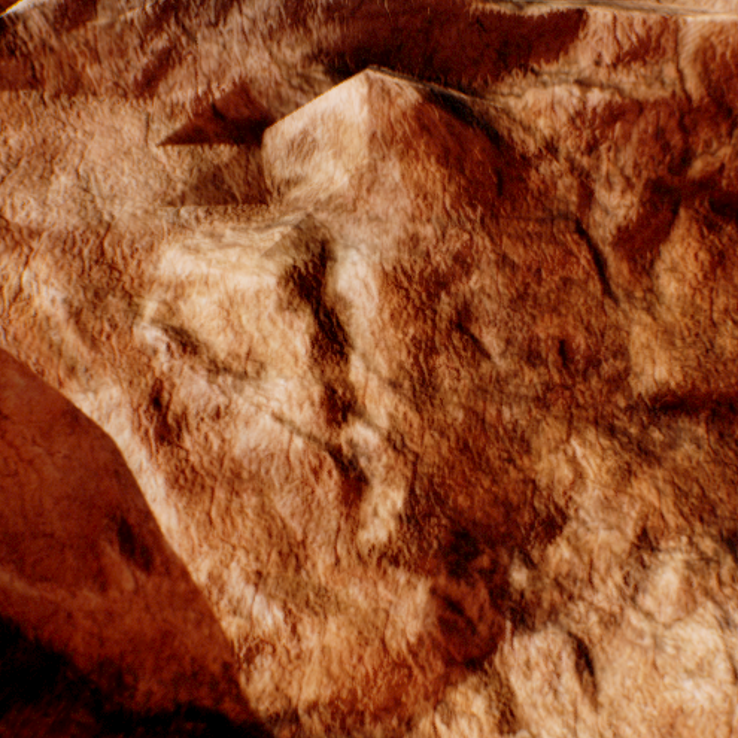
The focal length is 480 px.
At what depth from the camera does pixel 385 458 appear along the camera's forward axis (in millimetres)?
3679

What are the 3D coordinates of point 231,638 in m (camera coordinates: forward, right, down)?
(3.66, -1.01, 2.02)

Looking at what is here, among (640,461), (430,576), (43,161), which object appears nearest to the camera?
(430,576)

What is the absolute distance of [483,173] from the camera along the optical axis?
3864mm

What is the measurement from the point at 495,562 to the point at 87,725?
3149 millimetres

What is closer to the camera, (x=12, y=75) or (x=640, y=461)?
(x=640, y=461)

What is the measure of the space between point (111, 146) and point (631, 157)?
179 inches

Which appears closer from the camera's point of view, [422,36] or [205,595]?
[205,595]

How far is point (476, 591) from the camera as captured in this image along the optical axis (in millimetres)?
3785

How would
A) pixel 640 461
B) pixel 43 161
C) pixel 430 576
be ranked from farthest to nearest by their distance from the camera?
pixel 43 161 → pixel 640 461 → pixel 430 576

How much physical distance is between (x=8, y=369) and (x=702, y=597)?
19.2 ft

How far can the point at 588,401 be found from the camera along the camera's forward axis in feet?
12.9

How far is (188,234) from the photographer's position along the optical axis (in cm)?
416

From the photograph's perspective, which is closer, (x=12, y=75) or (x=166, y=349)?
(x=166, y=349)

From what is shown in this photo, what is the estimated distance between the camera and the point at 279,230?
13.1 feet

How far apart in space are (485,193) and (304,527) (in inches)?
119

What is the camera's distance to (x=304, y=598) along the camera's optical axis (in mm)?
3676

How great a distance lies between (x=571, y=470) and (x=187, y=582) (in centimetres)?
314

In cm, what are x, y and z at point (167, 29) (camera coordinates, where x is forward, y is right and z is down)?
(433, -176, -300)

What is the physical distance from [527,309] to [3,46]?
5.10 meters

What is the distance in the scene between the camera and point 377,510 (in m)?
3.68

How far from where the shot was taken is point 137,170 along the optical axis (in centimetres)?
438

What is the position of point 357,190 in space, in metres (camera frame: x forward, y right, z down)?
(3.82, -0.08, -1.43)
